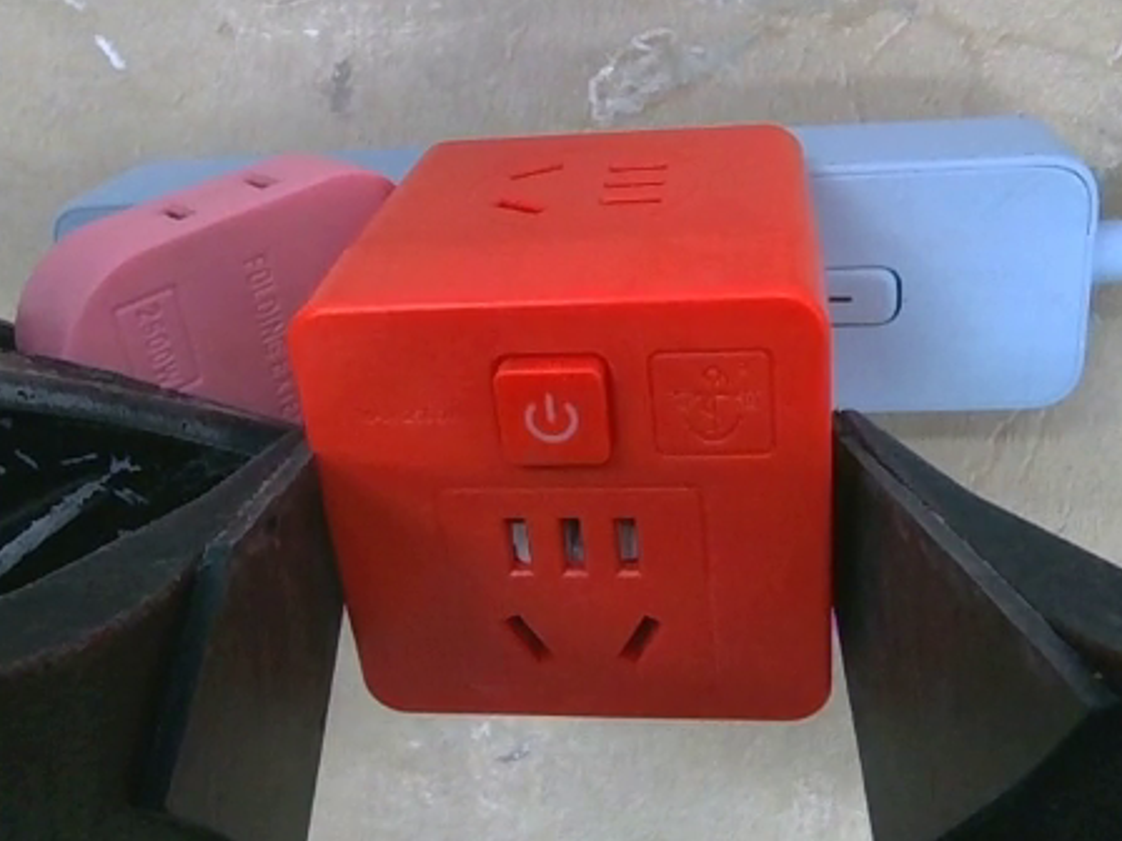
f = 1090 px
Which is safer from a crop that removes the bottom part of the photo, the pale blue power strip seen at (x=955, y=201) or the red cube socket seen at (x=564, y=376)?
a. the pale blue power strip
b. the red cube socket
a
If you're looking at the pink adapter seen at (x=166, y=289) in the image and want to look at the red cube socket seen at (x=564, y=376) next, which way do you shift your gaze, right or left?
a. left
b. right
b
If the image were flipped vertically, which would be further left, the pink adapter seen at (x=166, y=289) or the pale blue power strip seen at (x=955, y=201)?
a. the pale blue power strip
b. the pink adapter
b
